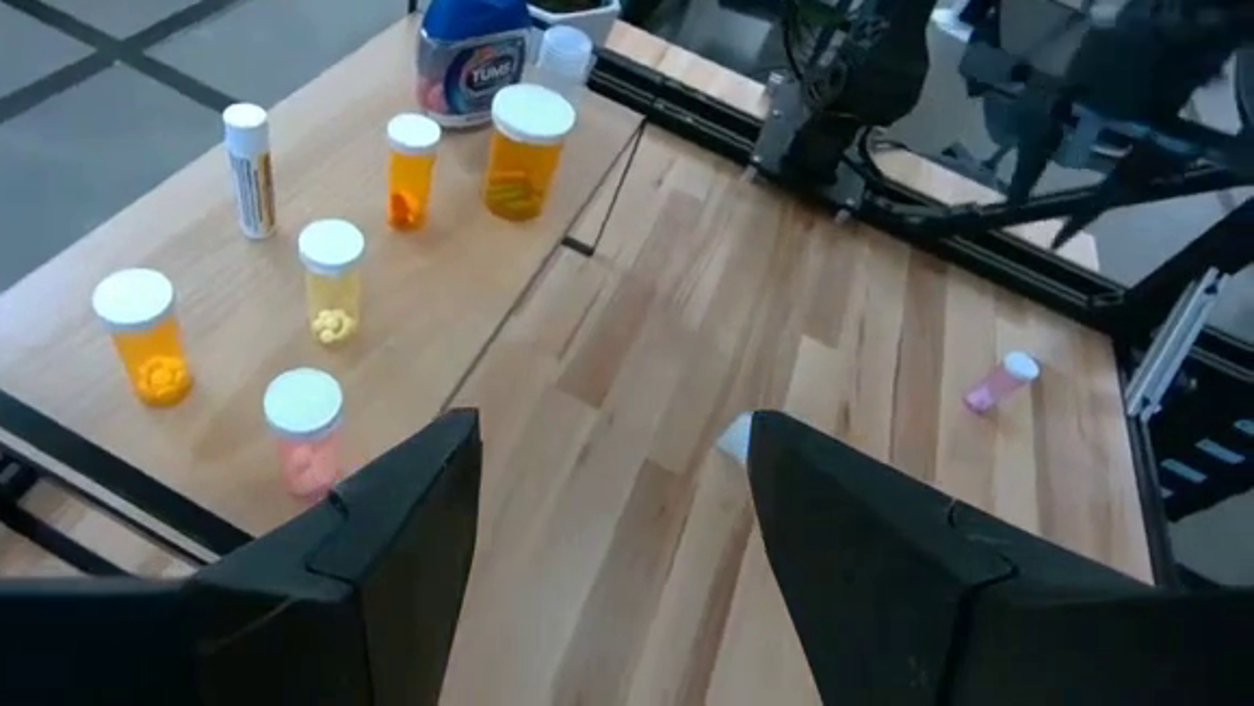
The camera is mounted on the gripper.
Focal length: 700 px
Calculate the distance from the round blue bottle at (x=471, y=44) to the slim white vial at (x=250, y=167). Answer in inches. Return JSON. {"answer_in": 6.0}
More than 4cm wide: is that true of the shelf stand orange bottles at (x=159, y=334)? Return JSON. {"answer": false}
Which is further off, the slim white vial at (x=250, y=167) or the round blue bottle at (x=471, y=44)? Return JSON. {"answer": "round blue bottle"}
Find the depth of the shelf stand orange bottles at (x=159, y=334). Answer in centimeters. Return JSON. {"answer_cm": 26.9}
